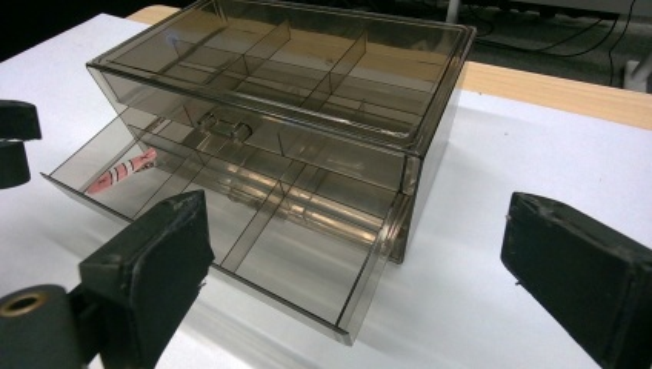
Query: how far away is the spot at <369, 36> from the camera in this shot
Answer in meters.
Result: 0.248
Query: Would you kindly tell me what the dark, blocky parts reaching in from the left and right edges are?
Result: Gripper fingers
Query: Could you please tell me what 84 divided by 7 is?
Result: 12
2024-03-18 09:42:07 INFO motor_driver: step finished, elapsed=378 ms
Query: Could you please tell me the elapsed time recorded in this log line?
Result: 378 ms
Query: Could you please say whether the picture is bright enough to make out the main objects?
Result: Yes, the lighting is bright enough to see the main objects clearly.
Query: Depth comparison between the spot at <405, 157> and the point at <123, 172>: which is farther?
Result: point at <123, 172>
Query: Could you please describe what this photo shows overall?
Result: A smoky, see-through plastic box with compartments sits on a white surface, with a drawer pulled open at the front. A small pinkish item with dark and pale markings lies in the left part of the drawer. Dark gripper parts show at the edges of the view, and some cables are visible in the background.
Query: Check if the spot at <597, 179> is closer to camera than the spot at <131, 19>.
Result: Yes.
